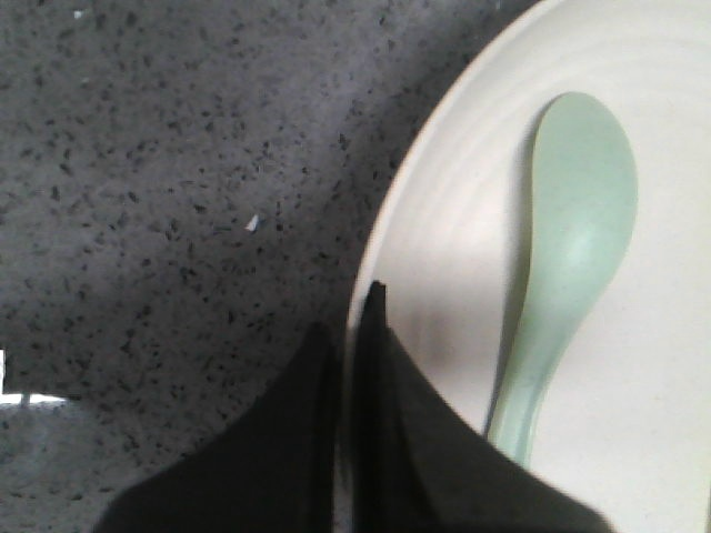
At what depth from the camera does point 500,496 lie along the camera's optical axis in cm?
6.4

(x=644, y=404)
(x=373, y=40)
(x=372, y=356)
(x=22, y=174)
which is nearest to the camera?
(x=372, y=356)

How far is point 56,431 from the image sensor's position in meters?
0.133

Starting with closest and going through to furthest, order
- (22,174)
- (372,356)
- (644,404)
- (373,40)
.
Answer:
(372,356) < (22,174) < (373,40) < (644,404)

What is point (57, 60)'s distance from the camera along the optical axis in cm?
13.3

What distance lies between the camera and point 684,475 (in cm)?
18.1

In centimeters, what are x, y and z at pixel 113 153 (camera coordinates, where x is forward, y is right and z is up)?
(13.7, -6.0, 2.2)

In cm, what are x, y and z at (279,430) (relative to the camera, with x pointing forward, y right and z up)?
(7.7, -1.1, -2.7)

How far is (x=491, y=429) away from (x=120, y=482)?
10.8 cm

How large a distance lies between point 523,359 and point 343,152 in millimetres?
86

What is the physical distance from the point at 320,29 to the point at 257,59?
0.78 inches

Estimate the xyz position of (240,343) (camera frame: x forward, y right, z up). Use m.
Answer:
(0.146, -0.031, -0.027)

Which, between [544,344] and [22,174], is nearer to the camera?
[22,174]

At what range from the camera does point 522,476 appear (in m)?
0.070

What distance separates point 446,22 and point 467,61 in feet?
0.042

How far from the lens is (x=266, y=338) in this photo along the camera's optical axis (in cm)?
14.8

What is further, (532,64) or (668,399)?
(668,399)

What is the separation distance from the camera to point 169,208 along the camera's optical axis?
0.140 m

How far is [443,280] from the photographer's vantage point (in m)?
0.157

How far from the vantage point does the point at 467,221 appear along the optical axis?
0.158 metres

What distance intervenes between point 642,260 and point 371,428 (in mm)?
121

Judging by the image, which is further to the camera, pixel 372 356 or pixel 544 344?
pixel 544 344

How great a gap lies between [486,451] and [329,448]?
2.6cm
